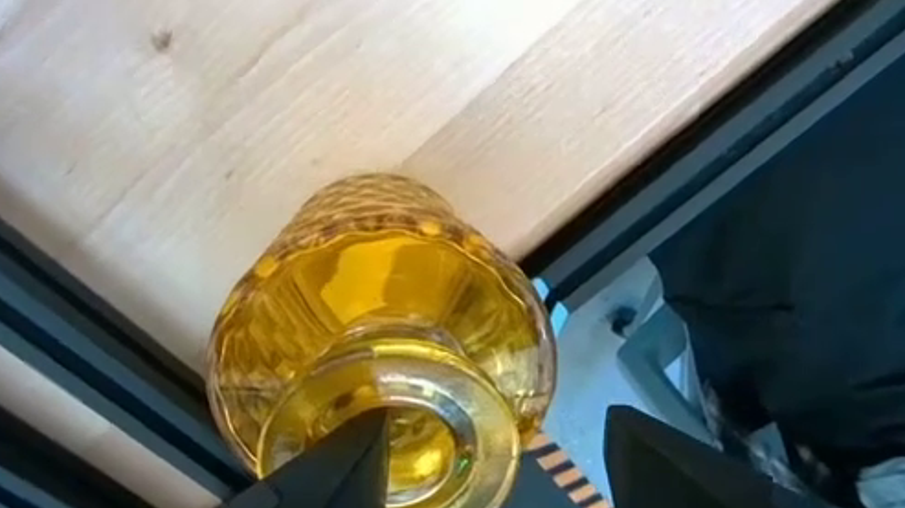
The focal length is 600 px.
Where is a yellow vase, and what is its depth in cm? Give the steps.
Position in the image: (384, 312)
Opposite edges: (260, 260), (512, 475)
Size in pixels = √((512 - 260)² + (475 - 260)²) = 331 px
True size ≈ 6.5 cm
Distance from the camera = focal length · true size / size in pixels = 600 · 6.5 / 331 = 11.8 cm
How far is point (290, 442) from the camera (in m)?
0.107
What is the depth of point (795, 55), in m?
0.181
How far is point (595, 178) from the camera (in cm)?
19.4
